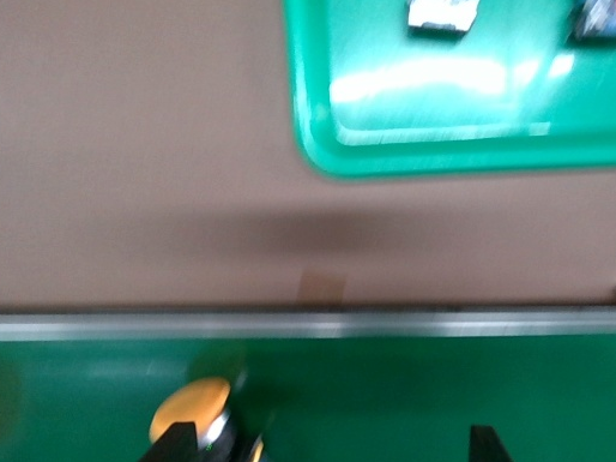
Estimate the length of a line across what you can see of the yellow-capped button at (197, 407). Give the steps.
True span: about 3.7 cm
Edge pixels: (156, 412), (224, 405)
Span in pixels = sqrt((224 - 156)^2 + (412 - 405)^2) = 68 px
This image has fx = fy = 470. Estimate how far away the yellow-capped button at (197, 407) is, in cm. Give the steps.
Depth = focal length * true span / span in pixels = 470 * 3.7 / 68 = 25.6 cm
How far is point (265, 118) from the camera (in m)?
0.279
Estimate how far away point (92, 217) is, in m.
0.298
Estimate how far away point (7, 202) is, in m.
0.297
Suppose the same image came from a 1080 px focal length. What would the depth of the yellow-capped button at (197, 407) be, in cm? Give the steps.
Depth = focal length * true span / span in pixels = 1080 * 3.7 / 68 = 58.8 cm
